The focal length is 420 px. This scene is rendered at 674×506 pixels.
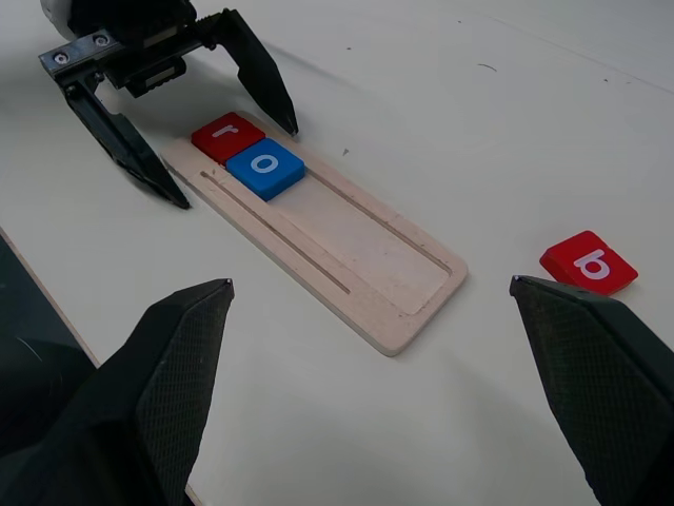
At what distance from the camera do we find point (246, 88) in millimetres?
255

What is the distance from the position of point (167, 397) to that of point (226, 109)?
237mm

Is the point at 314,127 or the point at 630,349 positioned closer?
the point at 630,349

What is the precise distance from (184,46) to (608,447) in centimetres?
25.3

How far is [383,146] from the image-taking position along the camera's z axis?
247mm

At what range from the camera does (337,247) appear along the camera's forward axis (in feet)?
0.668

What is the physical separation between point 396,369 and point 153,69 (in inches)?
7.94

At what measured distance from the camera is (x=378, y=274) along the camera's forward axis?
19.5 centimetres

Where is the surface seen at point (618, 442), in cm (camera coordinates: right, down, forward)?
(4.6, 3.0, 6.6)

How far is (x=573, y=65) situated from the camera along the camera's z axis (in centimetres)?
31.3

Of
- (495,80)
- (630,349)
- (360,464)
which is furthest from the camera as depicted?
(495,80)

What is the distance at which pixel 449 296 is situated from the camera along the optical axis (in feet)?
0.626

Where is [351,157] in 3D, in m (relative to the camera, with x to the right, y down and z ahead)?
(0.011, -0.055, 0.241)

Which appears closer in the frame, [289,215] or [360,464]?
[360,464]

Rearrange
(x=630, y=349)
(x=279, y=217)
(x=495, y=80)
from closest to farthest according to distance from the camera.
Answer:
(x=630, y=349) < (x=279, y=217) < (x=495, y=80)

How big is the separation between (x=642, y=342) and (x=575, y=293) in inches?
0.68

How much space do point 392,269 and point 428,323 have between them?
0.030 metres

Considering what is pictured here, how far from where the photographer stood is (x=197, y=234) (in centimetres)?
20.9

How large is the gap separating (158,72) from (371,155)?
12.8cm

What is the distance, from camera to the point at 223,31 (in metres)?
0.233

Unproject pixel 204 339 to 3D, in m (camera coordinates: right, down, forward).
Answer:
(-0.025, 0.017, 0.083)

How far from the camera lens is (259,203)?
216 millimetres

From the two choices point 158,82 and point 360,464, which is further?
point 158,82
